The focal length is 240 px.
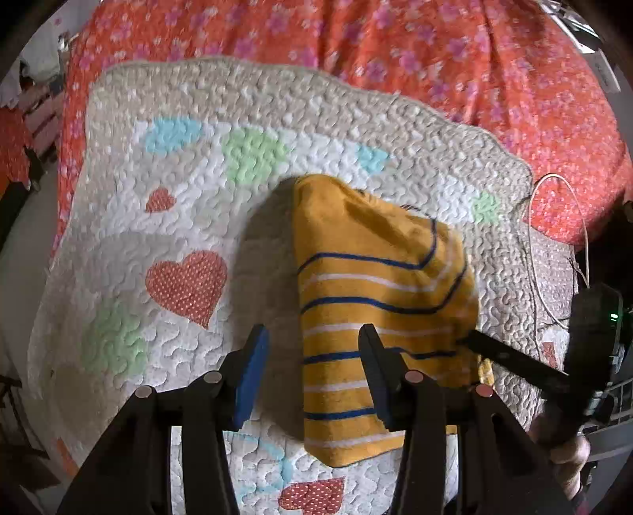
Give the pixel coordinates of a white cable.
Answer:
[531,245]

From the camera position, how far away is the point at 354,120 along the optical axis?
301 millimetres

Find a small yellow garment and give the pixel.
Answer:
(379, 285)

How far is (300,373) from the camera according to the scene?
0.219 m

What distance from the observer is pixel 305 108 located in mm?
288

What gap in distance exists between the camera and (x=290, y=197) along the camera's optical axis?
0.327 meters

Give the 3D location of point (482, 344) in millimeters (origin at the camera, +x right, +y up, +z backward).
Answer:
(165, -78, -187)

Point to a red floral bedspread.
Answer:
(395,43)

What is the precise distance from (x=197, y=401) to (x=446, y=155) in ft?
1.436

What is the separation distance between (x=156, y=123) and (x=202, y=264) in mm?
242

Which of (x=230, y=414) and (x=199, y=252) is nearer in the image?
(x=230, y=414)

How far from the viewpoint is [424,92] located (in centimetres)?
26.7

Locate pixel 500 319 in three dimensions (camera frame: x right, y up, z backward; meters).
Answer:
(0.331, -0.096, -0.329)

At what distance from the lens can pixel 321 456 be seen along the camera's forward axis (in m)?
0.150

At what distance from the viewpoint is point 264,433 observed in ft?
0.583

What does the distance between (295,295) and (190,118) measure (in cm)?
29.8

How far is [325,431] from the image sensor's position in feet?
0.519

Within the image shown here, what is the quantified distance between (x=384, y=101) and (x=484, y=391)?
358 mm

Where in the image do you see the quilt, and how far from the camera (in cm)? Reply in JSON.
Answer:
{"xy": [178, 190], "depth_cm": 29.3}

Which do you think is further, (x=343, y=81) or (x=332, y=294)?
(x=343, y=81)

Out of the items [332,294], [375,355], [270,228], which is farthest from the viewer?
[270,228]
